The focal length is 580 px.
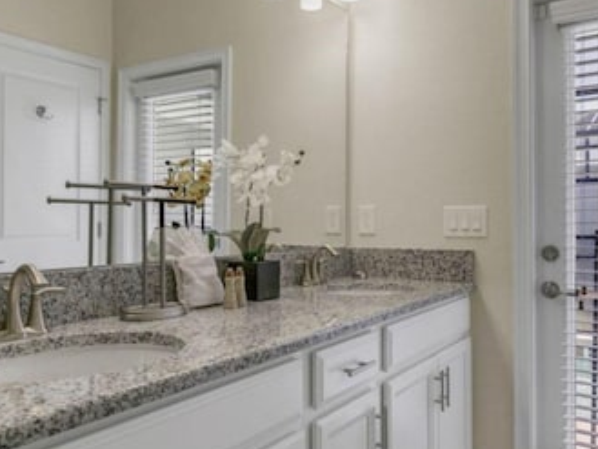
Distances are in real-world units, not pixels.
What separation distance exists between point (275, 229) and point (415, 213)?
63 cm

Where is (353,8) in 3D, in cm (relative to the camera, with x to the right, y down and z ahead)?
(24, -97, 260)

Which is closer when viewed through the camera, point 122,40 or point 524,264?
point 122,40

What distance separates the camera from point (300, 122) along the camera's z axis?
2314mm

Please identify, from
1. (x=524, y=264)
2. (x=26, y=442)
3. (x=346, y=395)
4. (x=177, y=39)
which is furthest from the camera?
(x=524, y=264)

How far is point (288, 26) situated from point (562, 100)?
1.07 metres

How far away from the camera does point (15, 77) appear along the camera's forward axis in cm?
130

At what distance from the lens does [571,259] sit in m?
2.17

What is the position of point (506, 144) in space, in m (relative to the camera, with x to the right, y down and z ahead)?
(0.78, -0.30, 2.21)

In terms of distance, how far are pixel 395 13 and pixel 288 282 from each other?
1.23 metres

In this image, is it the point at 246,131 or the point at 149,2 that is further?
the point at 246,131

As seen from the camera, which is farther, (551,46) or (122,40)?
(551,46)

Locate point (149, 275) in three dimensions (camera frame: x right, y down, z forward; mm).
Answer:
(-420, 143, 1615)

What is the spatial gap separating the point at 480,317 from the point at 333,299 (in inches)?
27.5

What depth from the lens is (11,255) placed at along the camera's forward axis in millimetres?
1295

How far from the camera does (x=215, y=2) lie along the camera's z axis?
6.29 feet

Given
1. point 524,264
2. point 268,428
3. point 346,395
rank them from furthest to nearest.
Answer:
point 524,264, point 346,395, point 268,428

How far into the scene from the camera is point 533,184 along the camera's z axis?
7.12 ft

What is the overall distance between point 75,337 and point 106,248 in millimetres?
321

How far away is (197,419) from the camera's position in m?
1.00

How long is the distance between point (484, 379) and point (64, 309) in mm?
1614

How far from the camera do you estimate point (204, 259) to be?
5.68ft

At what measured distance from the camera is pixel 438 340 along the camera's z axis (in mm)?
2009
